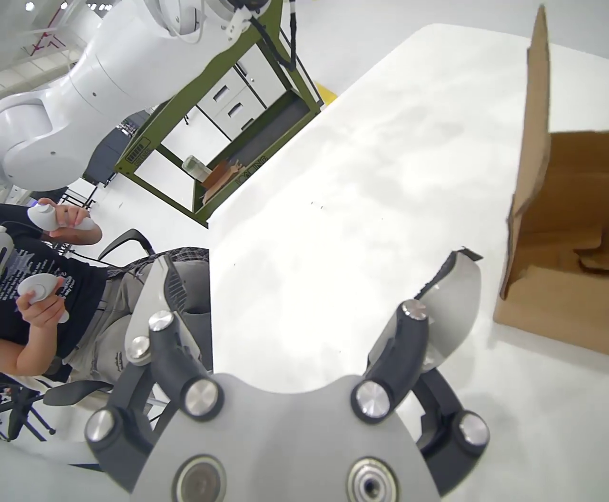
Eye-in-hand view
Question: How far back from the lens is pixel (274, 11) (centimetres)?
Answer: 55.2 centimetres

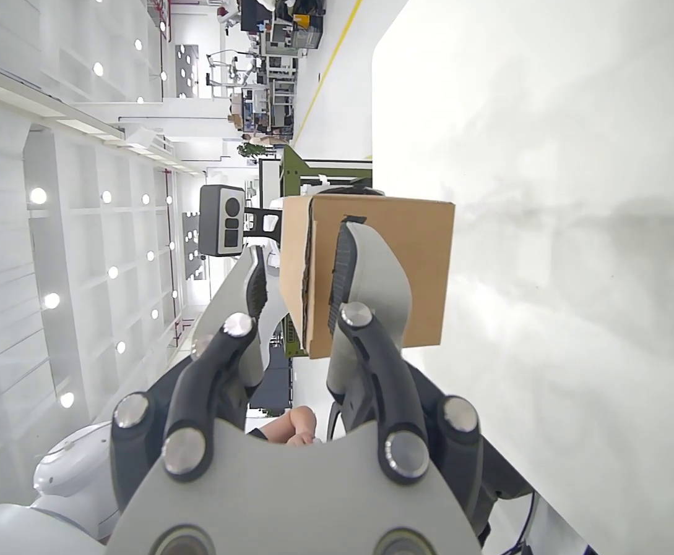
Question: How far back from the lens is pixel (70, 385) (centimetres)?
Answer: 378.3 centimetres

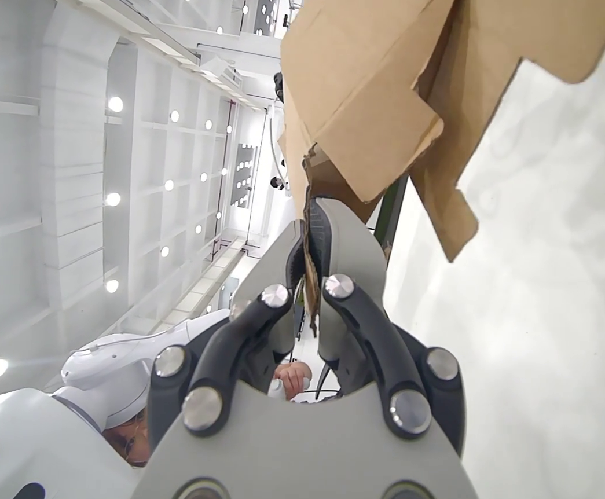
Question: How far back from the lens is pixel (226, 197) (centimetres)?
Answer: 697.3 centimetres

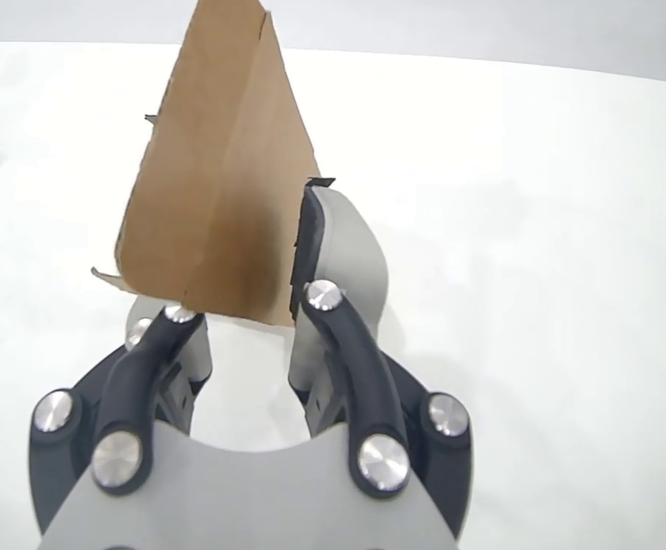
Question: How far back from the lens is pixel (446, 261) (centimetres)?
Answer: 22.1 centimetres

